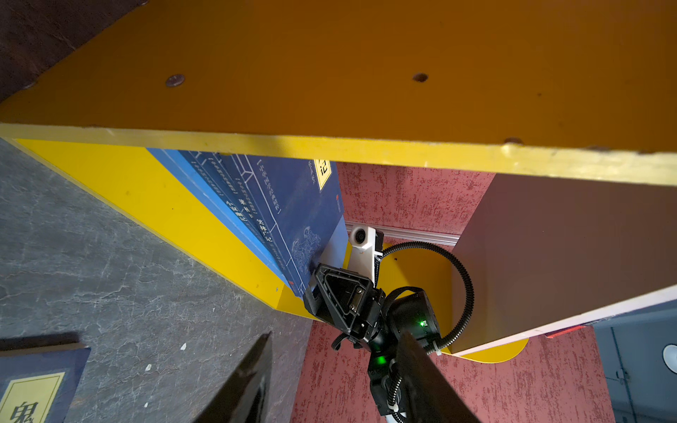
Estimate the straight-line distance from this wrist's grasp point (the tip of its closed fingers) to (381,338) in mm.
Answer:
305

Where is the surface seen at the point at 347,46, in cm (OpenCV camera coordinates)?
(0.6, -8.0, 12.4)

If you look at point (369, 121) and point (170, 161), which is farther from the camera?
point (170, 161)

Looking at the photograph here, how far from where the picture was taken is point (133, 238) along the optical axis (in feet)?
0.831

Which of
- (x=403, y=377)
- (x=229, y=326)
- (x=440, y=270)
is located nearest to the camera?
(x=403, y=377)

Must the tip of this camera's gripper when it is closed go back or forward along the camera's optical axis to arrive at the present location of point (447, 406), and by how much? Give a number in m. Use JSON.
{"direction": "back", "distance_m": 0.034}

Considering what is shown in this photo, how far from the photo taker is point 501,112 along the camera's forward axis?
8.3 cm

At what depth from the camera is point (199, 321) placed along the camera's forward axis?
354 millimetres

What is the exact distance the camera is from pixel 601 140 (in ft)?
0.234

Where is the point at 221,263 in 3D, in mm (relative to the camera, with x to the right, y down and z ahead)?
(-178, 77, 372)

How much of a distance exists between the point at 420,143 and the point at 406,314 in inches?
12.38

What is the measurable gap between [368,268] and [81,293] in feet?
1.012

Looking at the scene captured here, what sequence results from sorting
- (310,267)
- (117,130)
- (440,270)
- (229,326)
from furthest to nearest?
1. (440,270)
2. (229,326)
3. (310,267)
4. (117,130)

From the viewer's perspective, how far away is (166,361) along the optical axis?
308 mm

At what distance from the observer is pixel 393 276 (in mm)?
555

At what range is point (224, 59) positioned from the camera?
14.0cm

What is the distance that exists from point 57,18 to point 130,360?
303 mm

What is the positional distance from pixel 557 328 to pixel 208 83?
30.5cm

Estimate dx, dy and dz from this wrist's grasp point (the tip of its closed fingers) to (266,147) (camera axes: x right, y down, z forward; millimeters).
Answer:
(-29, -76, 9)

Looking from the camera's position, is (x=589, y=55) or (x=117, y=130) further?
(x=117, y=130)

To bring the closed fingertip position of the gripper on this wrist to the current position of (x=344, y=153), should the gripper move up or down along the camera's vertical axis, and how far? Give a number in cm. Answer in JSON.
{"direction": "up", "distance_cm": 7.2}

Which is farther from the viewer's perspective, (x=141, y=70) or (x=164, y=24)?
(x=164, y=24)

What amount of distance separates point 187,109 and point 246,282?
1.229ft

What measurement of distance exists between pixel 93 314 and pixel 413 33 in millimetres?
338

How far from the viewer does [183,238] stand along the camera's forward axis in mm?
300

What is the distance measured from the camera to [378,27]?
129 mm

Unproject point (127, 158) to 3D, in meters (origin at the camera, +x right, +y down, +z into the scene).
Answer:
(-0.201, -0.046, 0.229)
